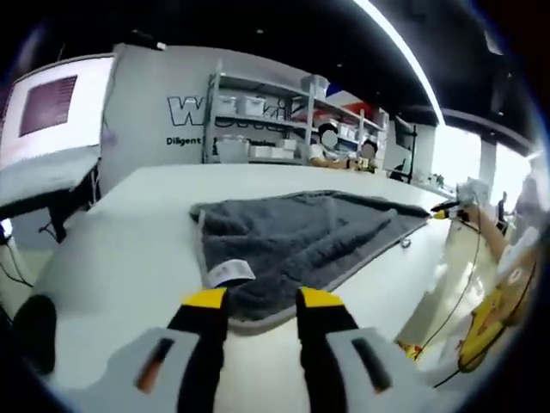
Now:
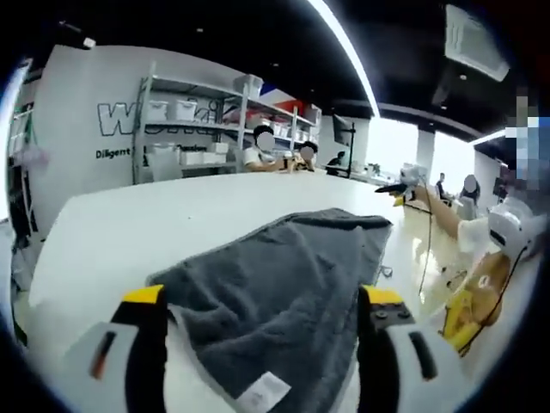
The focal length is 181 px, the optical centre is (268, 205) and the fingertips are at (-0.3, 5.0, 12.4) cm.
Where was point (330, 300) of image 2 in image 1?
[329, 235]
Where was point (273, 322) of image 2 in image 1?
[273, 236]
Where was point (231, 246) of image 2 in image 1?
[268, 199]
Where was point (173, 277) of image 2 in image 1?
[212, 204]
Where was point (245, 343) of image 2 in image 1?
[241, 239]
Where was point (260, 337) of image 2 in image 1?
[256, 240]
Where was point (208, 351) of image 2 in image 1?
[211, 236]
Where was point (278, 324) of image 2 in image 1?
[275, 237]
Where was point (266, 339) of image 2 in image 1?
[260, 242]
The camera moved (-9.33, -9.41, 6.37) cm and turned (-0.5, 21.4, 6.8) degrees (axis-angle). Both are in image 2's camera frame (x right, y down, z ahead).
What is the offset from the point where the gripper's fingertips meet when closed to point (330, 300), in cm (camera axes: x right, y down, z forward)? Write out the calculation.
Match in image 1: (329, 235)
Lens distortion: too large to triangulate
Depth ≈ 21.9 cm
Right of the camera ≈ 8.7 cm
Down from the camera ≈ 13.4 cm
Offset = (right, down, depth) − fingertips = (8.7, 13.4, 21.9) − (-0.3, 5.0, 12.4) = (9.0, 8.4, 9.5) cm
Between the fingers? no
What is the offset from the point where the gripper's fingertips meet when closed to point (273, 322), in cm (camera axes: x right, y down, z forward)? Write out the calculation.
Match in image 1: (273, 236)
Lens distortion: too large to triangulate
Depth ≈ 18.6 cm
Right of the camera ≈ 0.6 cm
Down from the camera ≈ 14.1 cm
Offset = (right, down, depth) − fingertips = (0.6, 14.1, 18.6) − (-0.3, 5.0, 12.4) = (0.9, 9.1, 6.2) cm
Between the fingers? no
